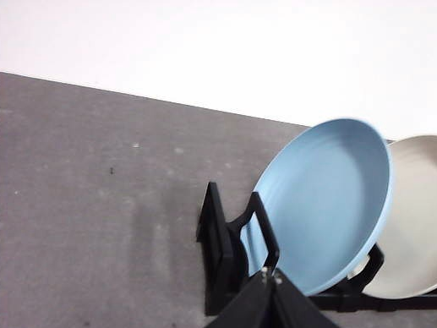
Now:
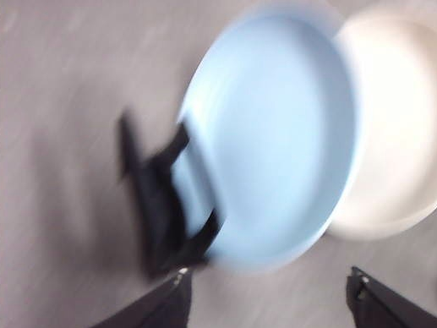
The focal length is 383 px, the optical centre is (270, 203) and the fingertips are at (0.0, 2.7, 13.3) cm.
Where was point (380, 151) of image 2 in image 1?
[410, 235]
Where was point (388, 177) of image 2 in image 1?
[416, 257]
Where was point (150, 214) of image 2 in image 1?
[225, 250]
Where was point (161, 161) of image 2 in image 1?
[232, 225]
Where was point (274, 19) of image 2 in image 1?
[330, 128]
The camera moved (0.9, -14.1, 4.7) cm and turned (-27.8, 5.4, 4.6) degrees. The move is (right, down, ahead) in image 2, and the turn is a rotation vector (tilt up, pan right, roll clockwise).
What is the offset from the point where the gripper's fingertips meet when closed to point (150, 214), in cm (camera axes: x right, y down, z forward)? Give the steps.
Match in image 1: (225, 250)
Lens distortion: small
Corrected for the turn = (225, 250) rotated by (27.8, -5.4, -4.6) degrees = (180, 62)
Parallax in y = 62 - 214 = -152 px
Pixels from centre = 62 - 203 = -141 px
Depth = (focal length * move down - pixels from centre * move ahead) / parallax = (383 * (-14.1) - (-141) * 4.7) / (-152) = (-5400.3 - (-662.7)) / (-152) = -4737.6 / (-152) = 31.2 cm
Right of the camera = (x - centre x) * depth / focal length = (150 - 270) * 31.2 / 383 = -9.8 cm
Down from the camera = (y - centre y) * depth / focal length = (214 - 203) * 31.2 / 383 = 0.9 cm
From the fingertips = (right, down, depth) - fingertips = (-9.8, 0.9, 31.2) - (0.0, 2.7, 13.3) = (-9.8, -1.8, 17.9) cm
Would closing now pinch that exact spot? no
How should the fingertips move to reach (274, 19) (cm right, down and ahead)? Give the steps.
Match in image 1: (330, 128)
Lens distortion: small
Corrected for the turn = (330, 128) rotated by (27.8, -5.4, -4.6) degrees = (287, -108)
Parallax in y = -108 - 19 = -127 px
Pixels from centre = -108 - 203 = -311 px
Depth = (focal length * move down - pixels from centre * move ahead) / parallax = (383 * (-14.1) - (-311) * 4.7) / (-127) = (-5400.3 - (-1461.7)) / (-127) = -3938.6 / (-127) = 31.0 cm
Right of the camera = (x - centre x) * depth / focal length = (274 - 270) * 31.0 / 383 = 0.3 cm
Down from the camera = (y - centre y) * depth / focal length = (19 - 203) * 31.0 / 383 = -14.9 cm
From the fingertips = (right, down, depth) - fingertips = (0.3, -14.9, 31.0) - (0.0, 2.7, 13.3) = (0.3, -17.6, 17.7) cm
Would closing now pinch that exact spot? no
